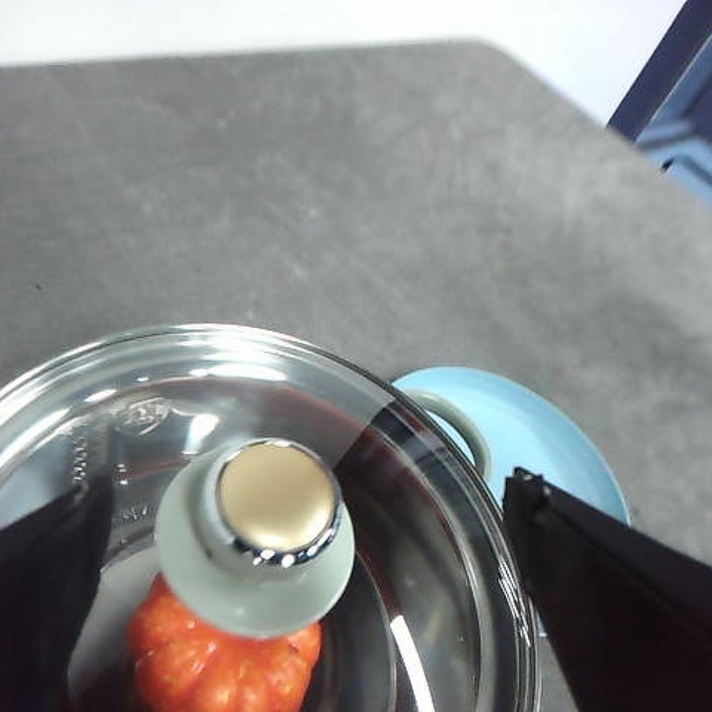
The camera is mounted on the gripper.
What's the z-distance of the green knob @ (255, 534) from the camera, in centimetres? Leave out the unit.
20.9
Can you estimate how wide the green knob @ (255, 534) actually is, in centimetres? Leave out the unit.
6.4
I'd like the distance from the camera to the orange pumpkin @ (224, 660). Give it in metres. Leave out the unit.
0.249
